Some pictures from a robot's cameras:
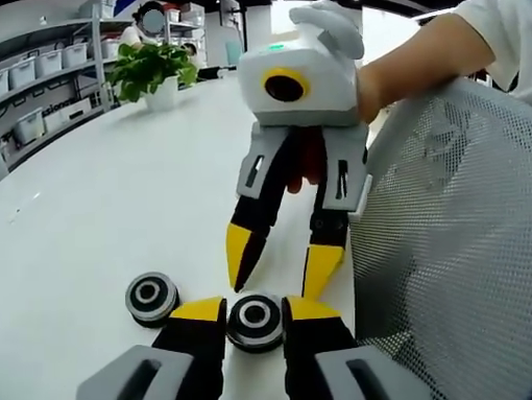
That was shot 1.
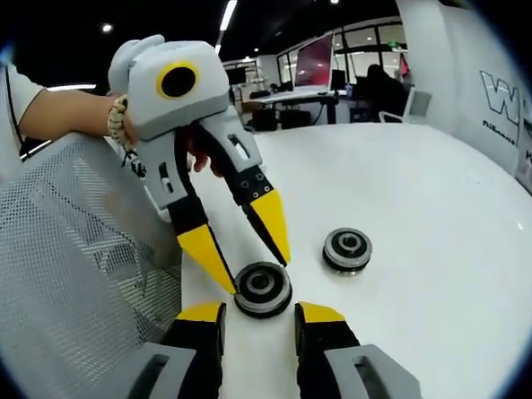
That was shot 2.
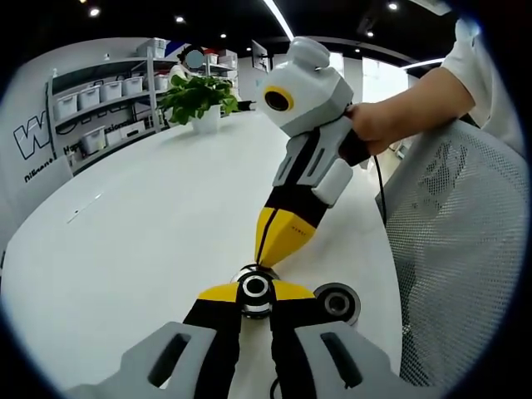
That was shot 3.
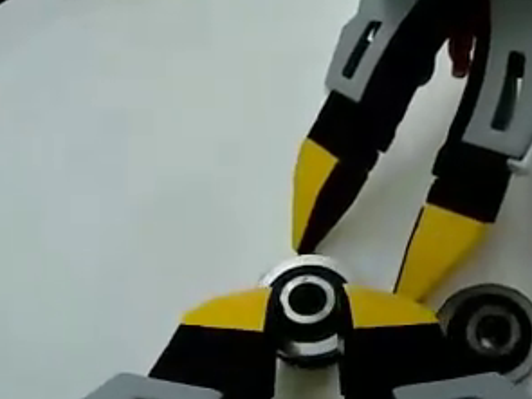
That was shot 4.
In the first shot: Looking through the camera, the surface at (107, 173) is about 0.34 meters away.
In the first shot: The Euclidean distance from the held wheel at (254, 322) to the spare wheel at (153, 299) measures 0.07 meters.
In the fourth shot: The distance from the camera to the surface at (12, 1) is 0.79 meters.
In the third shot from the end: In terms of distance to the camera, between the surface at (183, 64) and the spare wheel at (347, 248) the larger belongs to the spare wheel at (347, 248).
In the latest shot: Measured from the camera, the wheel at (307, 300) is 0.13 meters away.
